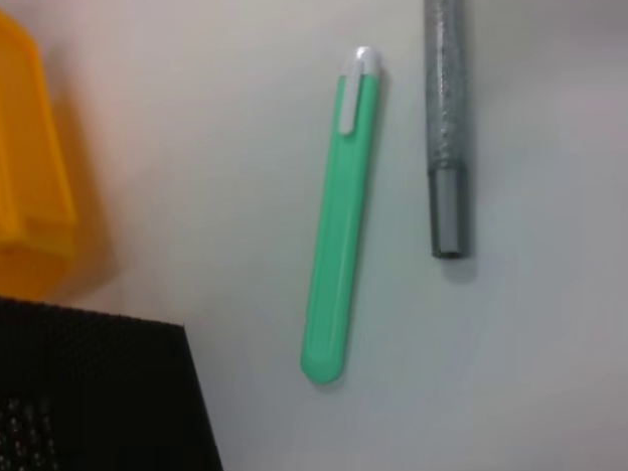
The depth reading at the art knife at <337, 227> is 9 inches.
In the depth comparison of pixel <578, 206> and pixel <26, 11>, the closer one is pixel <578, 206>.
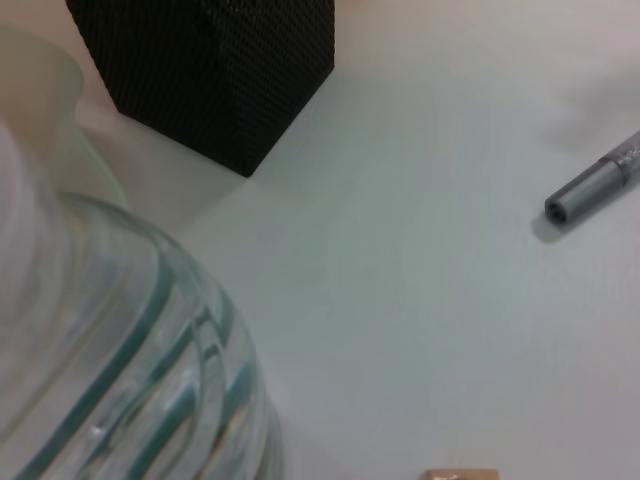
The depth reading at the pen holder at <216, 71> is 8 inches.
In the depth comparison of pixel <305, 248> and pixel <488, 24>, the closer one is pixel <305, 248>.
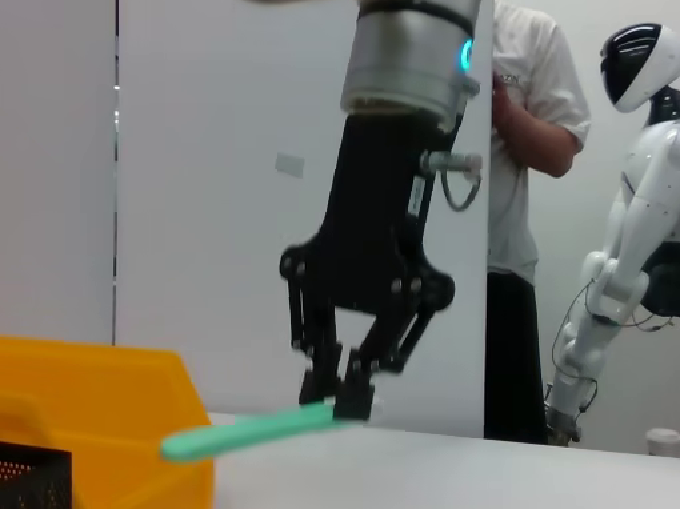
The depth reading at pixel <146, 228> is 34 inches.
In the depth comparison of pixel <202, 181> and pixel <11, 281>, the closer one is pixel <11, 281>.
